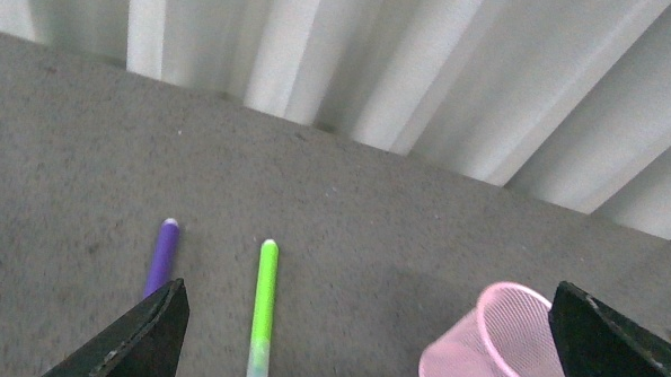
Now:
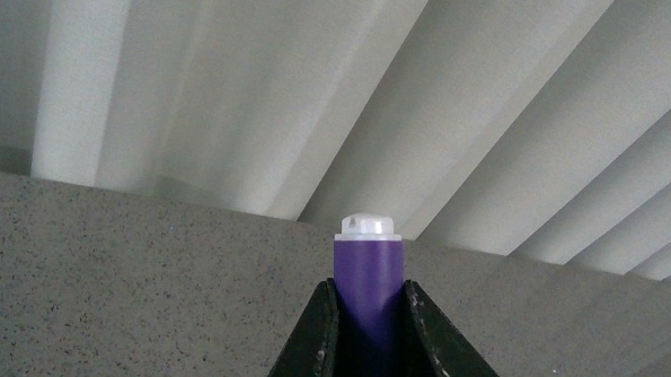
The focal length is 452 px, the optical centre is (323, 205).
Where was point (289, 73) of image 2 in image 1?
[528, 86]
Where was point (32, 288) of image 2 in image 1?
[378, 204]
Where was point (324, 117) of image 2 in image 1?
[549, 116]
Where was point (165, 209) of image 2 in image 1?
[429, 169]
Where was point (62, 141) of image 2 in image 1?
[384, 123]
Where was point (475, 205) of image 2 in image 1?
[652, 190]
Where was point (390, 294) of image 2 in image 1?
on the gripper
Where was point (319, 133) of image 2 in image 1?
[543, 126]
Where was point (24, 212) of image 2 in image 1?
[362, 163]
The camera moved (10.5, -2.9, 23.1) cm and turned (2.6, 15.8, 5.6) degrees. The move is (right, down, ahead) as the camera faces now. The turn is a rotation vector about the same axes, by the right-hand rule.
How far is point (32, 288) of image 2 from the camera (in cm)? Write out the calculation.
Same point in image 1: (378, 204)
Lens distortion: small
Corrected for the turn = (378, 204) rotated by (-2.6, -15.8, -5.6) degrees = (253, 225)
Disparity in x = 253 − 32 = 221 px
Pixels from centre = 253 − 323 = -70 px
Depth = (focal length × move right − pixels from centre × move ahead) ÷ disparity = (452 × 10.5 − (-70) × 23.1) ÷ 221 = (4746 − (-1617)) ÷ 221 = 6363 ÷ 221 = 28.8 cm
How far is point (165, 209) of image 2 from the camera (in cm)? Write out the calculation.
Same point in image 1: (429, 169)
Lens distortion: small
Corrected for the turn = (429, 169) rotated by (-2.6, -15.8, -5.6) degrees = (300, 186)
Disparity in x = 300 − 165 = 135 px
Pixels from centre = 300 − 323 = -23 px
Depth = (focal length × move right − pixels from centre × move ahead) ÷ disparity = (452 × 10.5 − (-23) × 23.1) ÷ 135 = (4746 − (-531.3)) ÷ 135 = 5277.3 ÷ 135 = 39.1 cm
